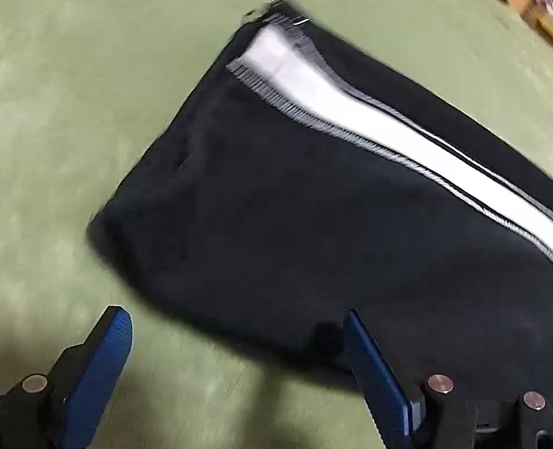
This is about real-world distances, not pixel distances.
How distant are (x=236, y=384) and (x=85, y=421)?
0.295ft

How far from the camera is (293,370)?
0.156m

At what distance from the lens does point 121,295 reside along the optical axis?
145 millimetres

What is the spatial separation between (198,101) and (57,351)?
0.513 feet

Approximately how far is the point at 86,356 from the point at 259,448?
0.318 ft

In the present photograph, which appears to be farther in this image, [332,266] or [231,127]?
[231,127]

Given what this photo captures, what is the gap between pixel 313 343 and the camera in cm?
15.2

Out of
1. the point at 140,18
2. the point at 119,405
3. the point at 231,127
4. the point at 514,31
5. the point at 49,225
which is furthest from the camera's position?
the point at 514,31

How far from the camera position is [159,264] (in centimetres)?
14.7

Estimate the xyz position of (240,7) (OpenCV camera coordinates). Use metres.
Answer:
(-0.030, -0.209, 0.295)

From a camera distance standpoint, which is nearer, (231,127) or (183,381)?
(183,381)

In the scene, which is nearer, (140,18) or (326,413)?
(326,413)

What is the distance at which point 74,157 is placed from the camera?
0.542 feet

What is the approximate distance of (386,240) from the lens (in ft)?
0.613

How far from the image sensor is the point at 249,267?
0.158m

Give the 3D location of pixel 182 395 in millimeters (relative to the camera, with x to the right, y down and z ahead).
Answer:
(-39, 74, 136)

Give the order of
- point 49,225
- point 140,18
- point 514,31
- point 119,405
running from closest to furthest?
1. point 119,405
2. point 49,225
3. point 140,18
4. point 514,31

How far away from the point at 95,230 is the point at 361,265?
13.2cm

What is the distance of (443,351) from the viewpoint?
0.166m

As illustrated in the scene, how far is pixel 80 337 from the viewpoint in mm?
129

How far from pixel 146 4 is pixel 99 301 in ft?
0.855

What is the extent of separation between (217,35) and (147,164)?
155 mm

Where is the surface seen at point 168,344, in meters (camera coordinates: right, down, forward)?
(-0.047, 0.053, 0.144)
